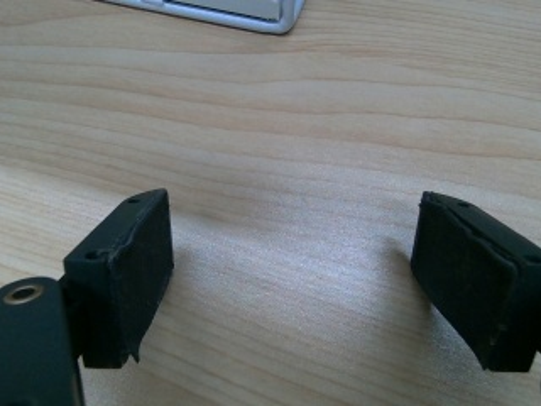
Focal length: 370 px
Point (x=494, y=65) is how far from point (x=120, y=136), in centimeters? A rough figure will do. 15 centimeters.
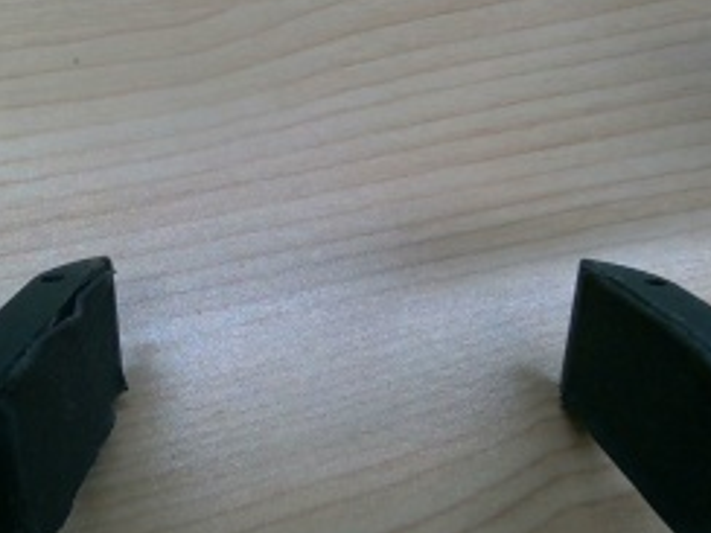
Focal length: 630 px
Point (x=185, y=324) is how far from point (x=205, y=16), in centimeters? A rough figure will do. 8 centimeters.
